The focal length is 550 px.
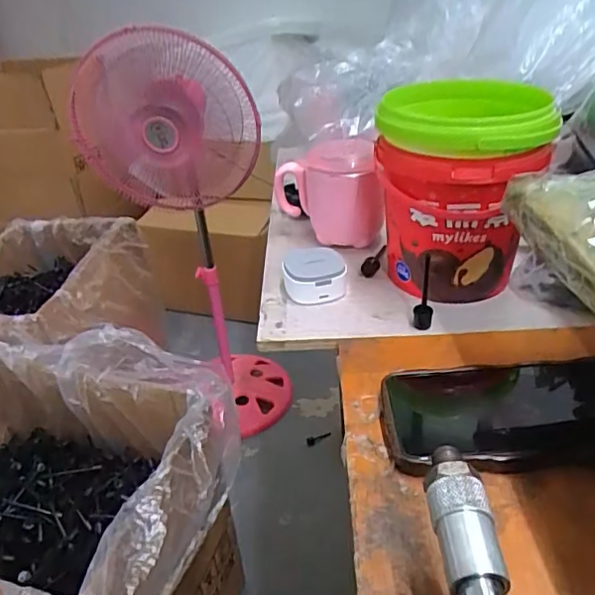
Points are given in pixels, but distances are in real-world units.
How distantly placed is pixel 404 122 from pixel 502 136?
0.236ft

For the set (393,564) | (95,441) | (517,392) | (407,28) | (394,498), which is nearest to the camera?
(393,564)

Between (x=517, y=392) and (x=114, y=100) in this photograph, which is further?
(x=114, y=100)

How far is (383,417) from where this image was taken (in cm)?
34.6

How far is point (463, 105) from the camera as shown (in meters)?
0.47

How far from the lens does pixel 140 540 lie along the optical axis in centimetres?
58.8

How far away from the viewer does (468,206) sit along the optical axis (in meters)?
0.41

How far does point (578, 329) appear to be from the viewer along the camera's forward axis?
41.7cm

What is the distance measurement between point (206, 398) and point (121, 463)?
0.22 m

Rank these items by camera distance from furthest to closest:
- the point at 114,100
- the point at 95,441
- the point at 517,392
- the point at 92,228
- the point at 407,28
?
the point at 92,228, the point at 114,100, the point at 95,441, the point at 407,28, the point at 517,392

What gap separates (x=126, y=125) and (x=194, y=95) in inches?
5.48

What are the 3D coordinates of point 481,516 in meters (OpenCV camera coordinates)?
(0.070, 0.084, 0.212)

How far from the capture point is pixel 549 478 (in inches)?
11.98

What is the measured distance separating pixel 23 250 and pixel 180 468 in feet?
3.02

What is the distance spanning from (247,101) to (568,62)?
2.008 feet

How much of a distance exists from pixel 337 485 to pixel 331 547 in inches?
5.56

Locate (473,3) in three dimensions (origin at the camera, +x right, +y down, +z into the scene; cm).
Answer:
(20.2, -33.7, 63.5)

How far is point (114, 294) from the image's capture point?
122.4 cm

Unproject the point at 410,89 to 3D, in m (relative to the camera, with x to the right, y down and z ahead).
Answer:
(0.095, -0.175, 0.467)

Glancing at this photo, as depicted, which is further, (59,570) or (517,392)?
(59,570)

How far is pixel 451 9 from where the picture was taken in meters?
0.63

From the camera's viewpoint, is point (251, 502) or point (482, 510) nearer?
point (482, 510)

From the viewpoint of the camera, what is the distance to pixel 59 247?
54.55 inches
